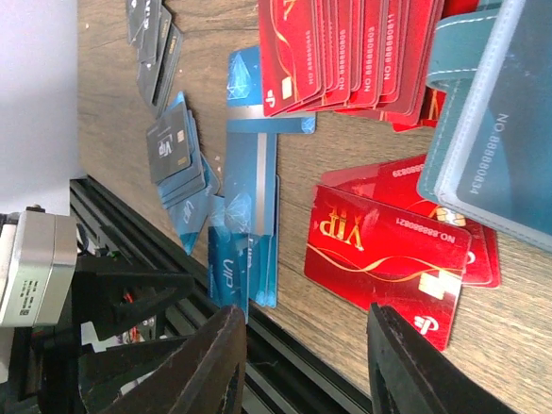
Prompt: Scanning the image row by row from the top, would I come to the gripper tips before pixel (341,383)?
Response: yes

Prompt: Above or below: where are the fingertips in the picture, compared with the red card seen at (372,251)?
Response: below

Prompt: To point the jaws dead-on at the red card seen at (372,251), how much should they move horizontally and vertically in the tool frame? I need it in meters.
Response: right: 0.032 m, then down: 0.027 m

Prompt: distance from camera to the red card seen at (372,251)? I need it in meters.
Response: 0.174 m

